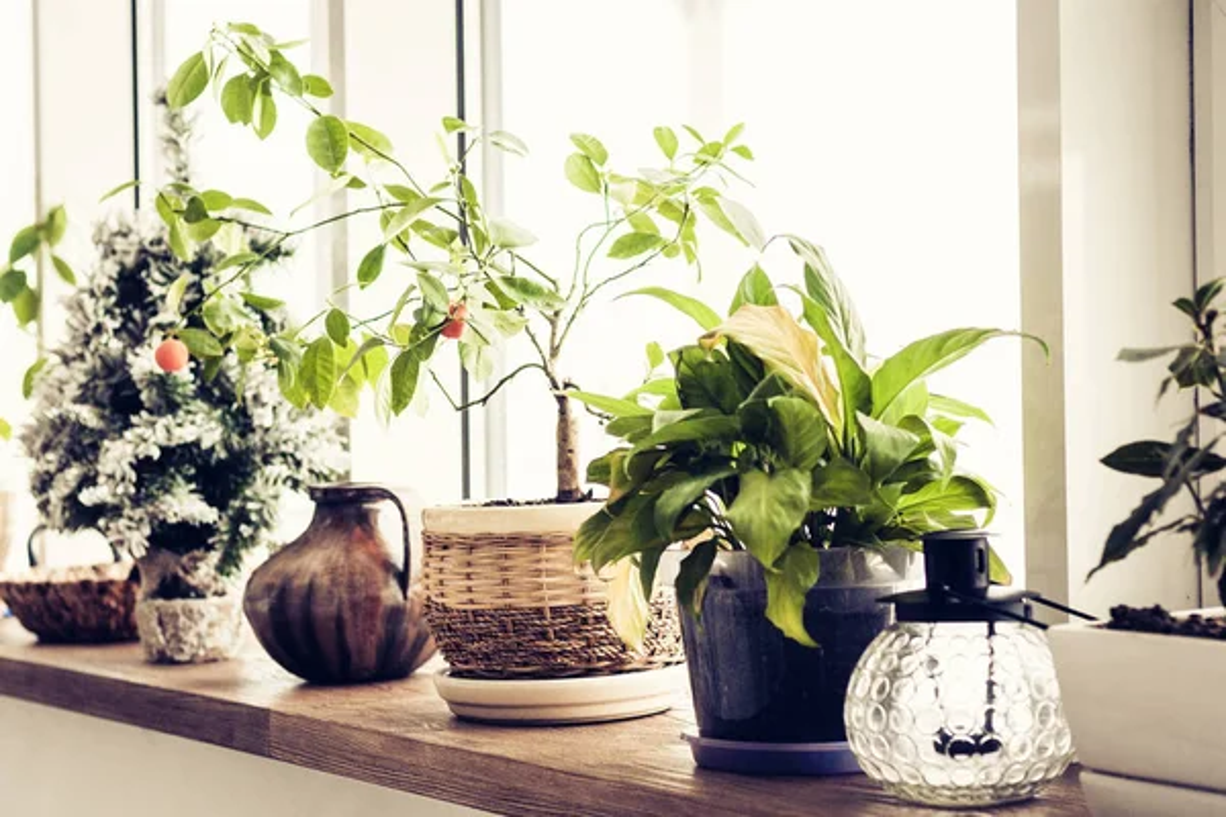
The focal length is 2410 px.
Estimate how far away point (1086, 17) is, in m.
1.535
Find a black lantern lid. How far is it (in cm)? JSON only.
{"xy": [961, 585], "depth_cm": 133.1}
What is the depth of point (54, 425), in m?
2.135
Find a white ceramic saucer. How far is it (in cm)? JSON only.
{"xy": [562, 697], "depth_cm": 163.2}
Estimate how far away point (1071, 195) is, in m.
1.525
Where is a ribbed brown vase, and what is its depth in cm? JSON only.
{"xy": [342, 595], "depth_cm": 184.6}
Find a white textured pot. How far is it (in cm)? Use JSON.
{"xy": [528, 597], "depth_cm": 163.3}
